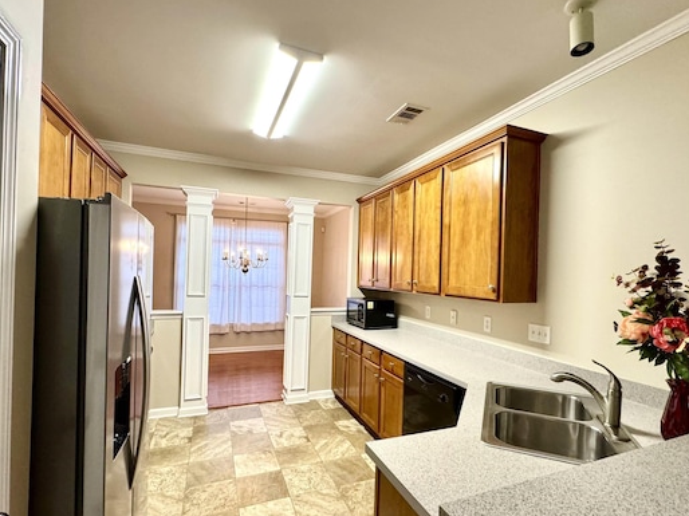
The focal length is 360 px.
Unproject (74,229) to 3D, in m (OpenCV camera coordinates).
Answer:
(-0.76, -0.08, 1.04)

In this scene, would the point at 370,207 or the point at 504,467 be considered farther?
the point at 370,207

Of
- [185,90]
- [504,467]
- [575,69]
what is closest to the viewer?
[504,467]

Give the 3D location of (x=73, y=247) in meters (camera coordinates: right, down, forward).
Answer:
(-0.75, -0.03, 1.03)

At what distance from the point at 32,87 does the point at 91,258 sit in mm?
526

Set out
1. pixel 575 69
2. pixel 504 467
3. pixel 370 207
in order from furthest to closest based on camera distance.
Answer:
pixel 370 207, pixel 575 69, pixel 504 467

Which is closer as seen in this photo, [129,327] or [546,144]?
[129,327]

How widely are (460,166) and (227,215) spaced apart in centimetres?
473

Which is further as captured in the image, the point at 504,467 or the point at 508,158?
the point at 508,158

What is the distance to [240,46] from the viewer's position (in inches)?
75.3

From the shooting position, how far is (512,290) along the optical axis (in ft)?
7.07

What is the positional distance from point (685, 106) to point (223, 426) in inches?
152

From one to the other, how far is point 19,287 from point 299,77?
5.79ft

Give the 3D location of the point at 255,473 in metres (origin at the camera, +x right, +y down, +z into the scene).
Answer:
(-0.63, 1.55, 2.53)

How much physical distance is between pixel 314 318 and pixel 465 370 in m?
2.22

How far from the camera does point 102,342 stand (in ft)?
3.31

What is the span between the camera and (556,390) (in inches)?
69.8

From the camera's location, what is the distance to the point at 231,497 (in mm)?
2262

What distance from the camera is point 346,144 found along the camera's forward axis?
325 centimetres

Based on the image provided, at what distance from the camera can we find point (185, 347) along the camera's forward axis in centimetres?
361

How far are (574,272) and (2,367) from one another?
2422 millimetres

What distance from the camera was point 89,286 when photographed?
997 millimetres

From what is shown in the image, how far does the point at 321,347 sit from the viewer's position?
4.13m
